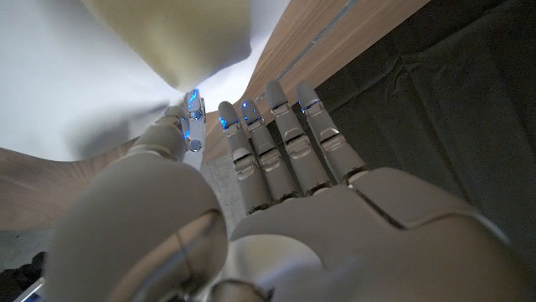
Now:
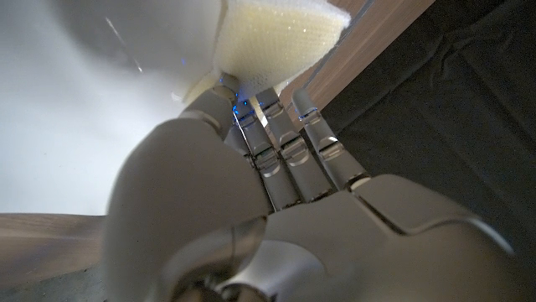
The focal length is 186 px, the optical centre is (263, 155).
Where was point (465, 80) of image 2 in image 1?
[409, 97]
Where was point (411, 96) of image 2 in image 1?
[369, 104]
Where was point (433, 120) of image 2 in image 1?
[382, 127]
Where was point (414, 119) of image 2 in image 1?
[368, 124]
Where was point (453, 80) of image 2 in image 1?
[401, 95]
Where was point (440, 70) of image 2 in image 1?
[393, 85]
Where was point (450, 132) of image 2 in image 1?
[392, 139]
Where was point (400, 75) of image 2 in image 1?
[364, 83]
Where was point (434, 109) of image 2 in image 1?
[384, 118]
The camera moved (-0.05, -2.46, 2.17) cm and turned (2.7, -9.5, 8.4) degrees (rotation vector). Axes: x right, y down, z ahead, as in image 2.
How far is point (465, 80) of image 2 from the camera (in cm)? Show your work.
Same point in image 1: (409, 97)
Lens distortion: small, but non-square pixels can throw off triangulation
Depth ≈ 34.9 cm
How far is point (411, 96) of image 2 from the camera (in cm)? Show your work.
Same point in image 1: (369, 104)
Lens distortion: small
Corrected for the turn = (369, 104) rotated by (-2.7, 9.5, -8.4) degrees = (403, 89)
Parallax in x = 403 − 411 = -8 px, too small to triangulate
Depth ≈ 42.4 cm
